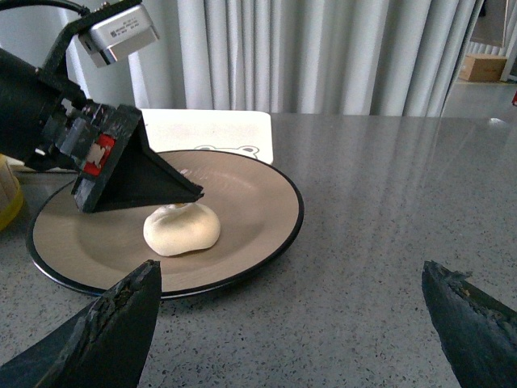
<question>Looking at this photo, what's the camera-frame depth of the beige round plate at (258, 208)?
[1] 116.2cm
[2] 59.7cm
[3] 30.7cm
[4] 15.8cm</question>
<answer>3</answer>
